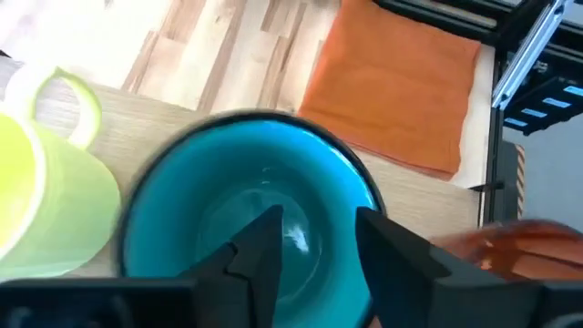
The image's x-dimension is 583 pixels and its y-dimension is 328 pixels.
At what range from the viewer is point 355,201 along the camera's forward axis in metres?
0.144

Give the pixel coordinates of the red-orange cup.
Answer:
(519, 246)

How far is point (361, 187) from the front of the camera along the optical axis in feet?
0.460

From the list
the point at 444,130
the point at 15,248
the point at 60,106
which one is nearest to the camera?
the point at 15,248

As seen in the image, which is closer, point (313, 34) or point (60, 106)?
point (60, 106)

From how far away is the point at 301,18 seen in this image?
1.482 feet

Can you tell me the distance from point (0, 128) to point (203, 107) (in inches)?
10.23

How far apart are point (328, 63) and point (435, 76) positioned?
0.152m

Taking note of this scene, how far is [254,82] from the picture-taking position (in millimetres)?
417

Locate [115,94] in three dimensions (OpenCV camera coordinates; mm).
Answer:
(-149, -60, 243)

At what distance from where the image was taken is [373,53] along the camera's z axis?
0.419m

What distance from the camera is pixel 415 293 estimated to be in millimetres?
64

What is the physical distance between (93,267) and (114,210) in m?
0.044

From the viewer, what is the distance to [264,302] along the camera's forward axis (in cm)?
7.3

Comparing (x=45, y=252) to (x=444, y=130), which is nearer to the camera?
(x=45, y=252)

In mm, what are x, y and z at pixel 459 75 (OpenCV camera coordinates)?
(236, -131, 417)

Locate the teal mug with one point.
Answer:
(247, 183)

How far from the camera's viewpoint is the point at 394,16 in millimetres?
443

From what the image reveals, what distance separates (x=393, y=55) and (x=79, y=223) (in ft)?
1.360
